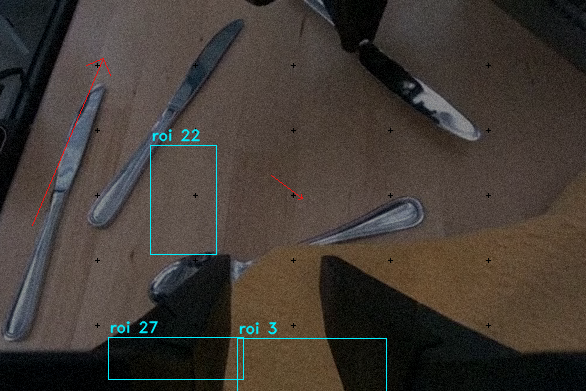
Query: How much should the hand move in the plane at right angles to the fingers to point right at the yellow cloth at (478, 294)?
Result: right by 112mm / down by 53mm
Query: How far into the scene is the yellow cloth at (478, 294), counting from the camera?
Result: 195mm
